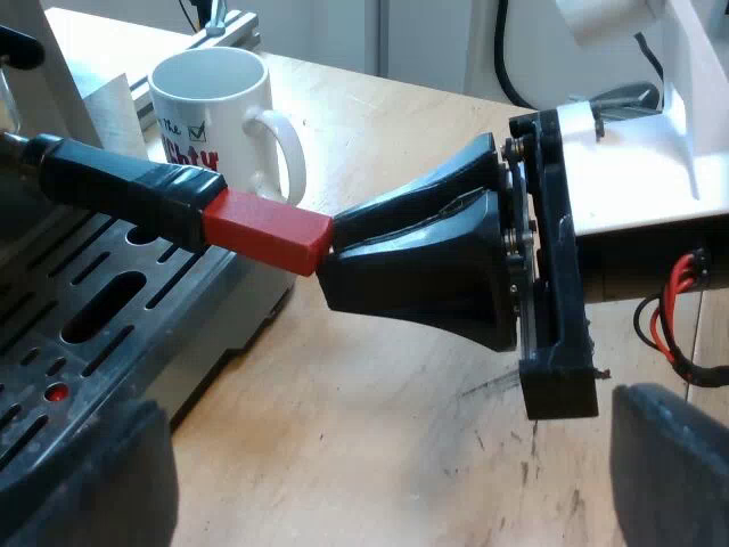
how far away is the white mug @ (216,114) from the camera in this shot
45.2 cm

Tell me which of the point at (204,348) and the point at (431,29) sits nearer to the lens.
The point at (204,348)

What's the z-distance of the wooden table @ (376,399) from the camera?
39.0 cm

